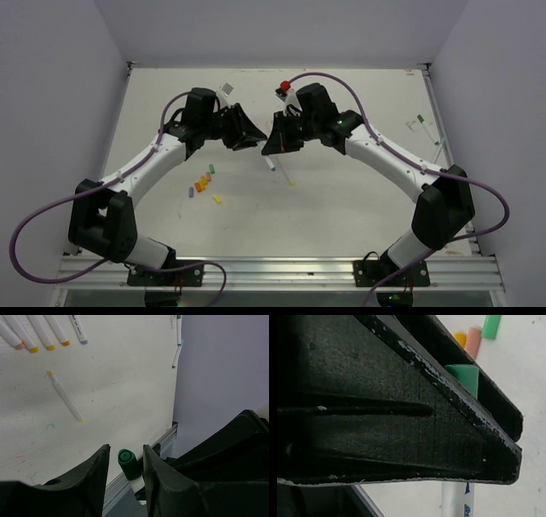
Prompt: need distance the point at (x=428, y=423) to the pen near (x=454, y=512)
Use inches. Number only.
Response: 1.4

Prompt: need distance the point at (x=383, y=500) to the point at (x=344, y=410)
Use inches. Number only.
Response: 14.7

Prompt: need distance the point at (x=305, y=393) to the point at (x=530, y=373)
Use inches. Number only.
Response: 9.7

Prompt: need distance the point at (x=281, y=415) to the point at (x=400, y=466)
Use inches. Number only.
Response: 1.5

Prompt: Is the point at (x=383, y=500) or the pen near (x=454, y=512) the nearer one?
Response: pen near (x=454, y=512)

